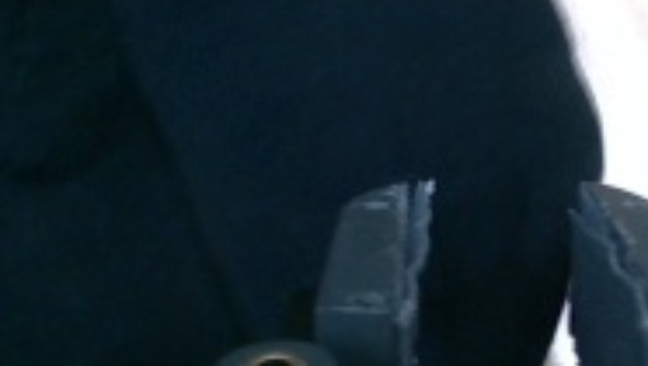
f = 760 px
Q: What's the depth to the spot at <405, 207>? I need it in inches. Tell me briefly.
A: The distance from the camera to the spot at <405, 207> is 3.8 inches.
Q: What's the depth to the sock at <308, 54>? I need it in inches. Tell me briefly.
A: The distance from the camera to the sock at <308, 54> is 6.5 inches.
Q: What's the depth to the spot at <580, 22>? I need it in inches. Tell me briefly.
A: The distance from the camera to the spot at <580, 22> is 6.2 inches.
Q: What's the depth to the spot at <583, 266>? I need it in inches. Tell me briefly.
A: The distance from the camera to the spot at <583, 266> is 3.6 inches.
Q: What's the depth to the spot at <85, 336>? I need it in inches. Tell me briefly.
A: The distance from the camera to the spot at <85, 336> is 5.5 inches.
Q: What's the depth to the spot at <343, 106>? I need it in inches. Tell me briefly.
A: The distance from the camera to the spot at <343, 106> is 6.1 inches.
